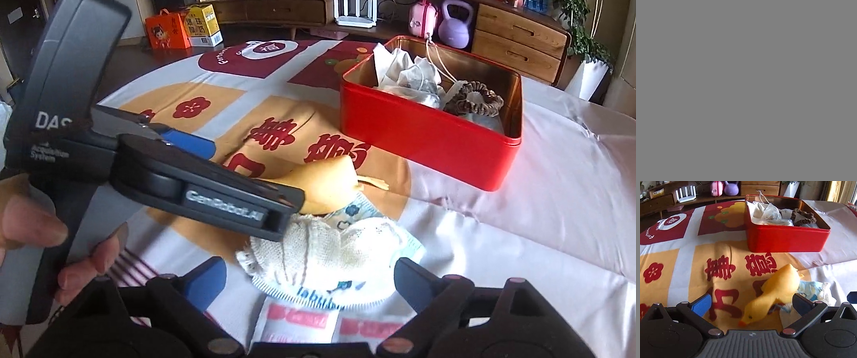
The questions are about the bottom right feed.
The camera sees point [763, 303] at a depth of 16 centimeters.
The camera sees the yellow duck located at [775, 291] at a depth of 16 centimeters.
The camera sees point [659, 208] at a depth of 119 centimeters.
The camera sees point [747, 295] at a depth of 19 centimeters.
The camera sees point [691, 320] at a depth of 7 centimeters.
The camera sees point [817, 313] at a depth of 8 centimeters.
